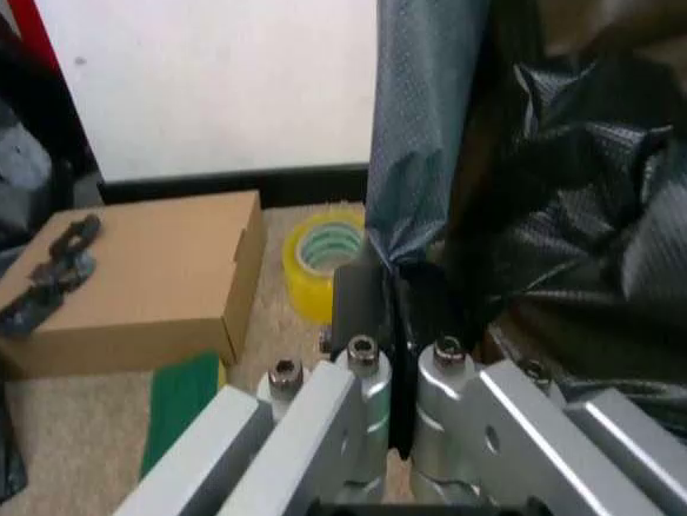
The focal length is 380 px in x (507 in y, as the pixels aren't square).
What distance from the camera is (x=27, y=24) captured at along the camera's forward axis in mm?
629

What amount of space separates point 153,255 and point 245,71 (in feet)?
0.713

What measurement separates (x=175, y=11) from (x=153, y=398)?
14.23 inches

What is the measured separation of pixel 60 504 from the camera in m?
0.329

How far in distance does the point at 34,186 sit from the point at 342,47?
45.1cm

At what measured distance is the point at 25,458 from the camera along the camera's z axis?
1.183 ft

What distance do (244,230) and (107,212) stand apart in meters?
0.211

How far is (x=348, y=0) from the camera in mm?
463

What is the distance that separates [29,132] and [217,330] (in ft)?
1.355

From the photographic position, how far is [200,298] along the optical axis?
39.7 cm

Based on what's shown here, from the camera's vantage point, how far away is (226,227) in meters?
0.470

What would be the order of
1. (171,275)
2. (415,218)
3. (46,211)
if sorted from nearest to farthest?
(415,218)
(171,275)
(46,211)

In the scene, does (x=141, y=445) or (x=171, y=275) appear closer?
(x=141, y=445)

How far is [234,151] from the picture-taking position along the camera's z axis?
1.862ft

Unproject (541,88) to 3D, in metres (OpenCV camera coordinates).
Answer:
(0.060, -0.038, 0.112)

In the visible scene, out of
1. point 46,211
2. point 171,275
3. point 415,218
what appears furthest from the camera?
point 46,211

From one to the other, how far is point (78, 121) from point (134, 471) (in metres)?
0.450

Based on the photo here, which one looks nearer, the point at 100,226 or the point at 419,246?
the point at 419,246

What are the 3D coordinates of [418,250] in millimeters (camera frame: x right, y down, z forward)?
(24, -2, 123)

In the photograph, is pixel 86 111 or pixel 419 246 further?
pixel 86 111

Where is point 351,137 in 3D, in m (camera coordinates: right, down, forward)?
(0.012, -0.129, 0.543)

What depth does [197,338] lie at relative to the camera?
0.391m

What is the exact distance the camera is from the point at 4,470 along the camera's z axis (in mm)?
337
